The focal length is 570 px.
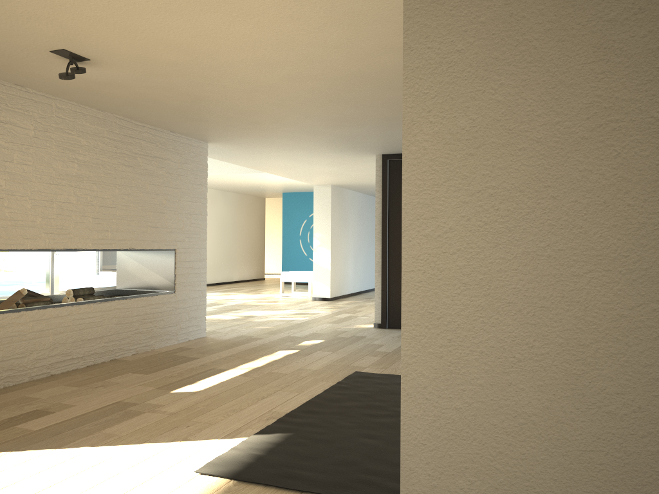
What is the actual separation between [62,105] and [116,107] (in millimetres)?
386

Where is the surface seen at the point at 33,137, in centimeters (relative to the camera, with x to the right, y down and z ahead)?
(-199, -68, 383)

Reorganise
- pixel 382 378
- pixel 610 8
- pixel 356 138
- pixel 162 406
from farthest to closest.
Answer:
pixel 356 138 > pixel 382 378 > pixel 162 406 > pixel 610 8

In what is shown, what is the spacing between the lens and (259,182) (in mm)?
11629

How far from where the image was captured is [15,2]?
244cm

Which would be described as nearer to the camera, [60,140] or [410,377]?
[410,377]

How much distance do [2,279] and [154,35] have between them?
6877 mm

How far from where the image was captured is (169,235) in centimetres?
519

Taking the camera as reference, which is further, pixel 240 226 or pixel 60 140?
pixel 240 226

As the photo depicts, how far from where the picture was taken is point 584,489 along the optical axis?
3.85 feet

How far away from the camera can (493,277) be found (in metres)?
1.25

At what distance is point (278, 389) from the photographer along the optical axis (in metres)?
3.65

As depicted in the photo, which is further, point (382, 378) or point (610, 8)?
point (382, 378)

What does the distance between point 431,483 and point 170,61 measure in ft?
8.93

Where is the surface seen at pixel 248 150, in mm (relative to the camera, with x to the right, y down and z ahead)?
(-882, -970, 6183)

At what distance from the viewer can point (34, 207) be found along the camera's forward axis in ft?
12.6

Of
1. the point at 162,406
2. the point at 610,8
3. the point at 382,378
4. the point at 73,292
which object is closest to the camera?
the point at 610,8

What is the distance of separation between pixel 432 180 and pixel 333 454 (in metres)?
1.61

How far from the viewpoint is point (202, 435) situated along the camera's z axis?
276 centimetres

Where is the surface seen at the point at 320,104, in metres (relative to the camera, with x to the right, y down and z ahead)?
(-0.06, -0.99, 4.17)

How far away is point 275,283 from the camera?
45.9 feet

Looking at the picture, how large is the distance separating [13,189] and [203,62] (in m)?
1.57

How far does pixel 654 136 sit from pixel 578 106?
16 centimetres
